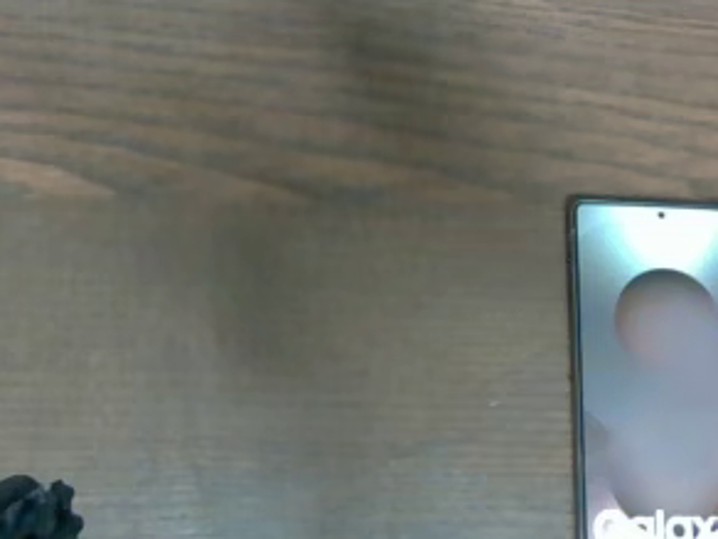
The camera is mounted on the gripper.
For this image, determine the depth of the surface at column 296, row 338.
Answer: ~31.5cm
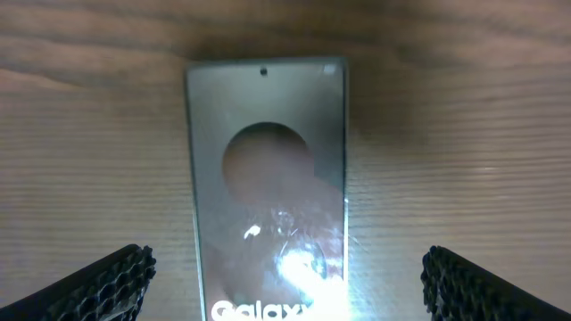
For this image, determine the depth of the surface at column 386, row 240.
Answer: ~15.6cm
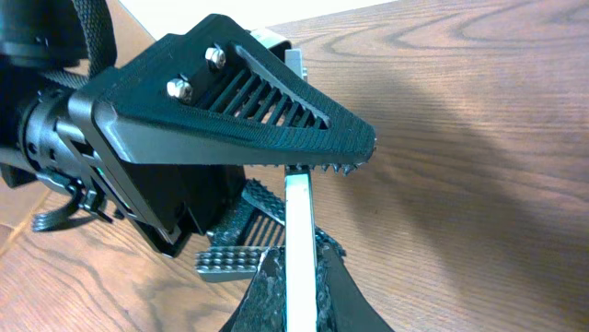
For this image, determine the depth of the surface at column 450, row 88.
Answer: ~36.5cm
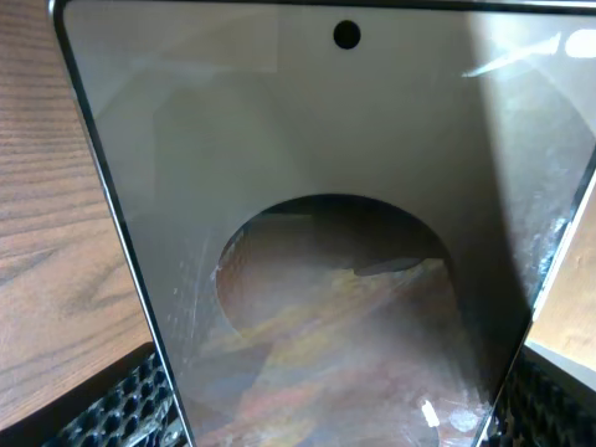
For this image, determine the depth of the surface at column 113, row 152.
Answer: ~6.6cm
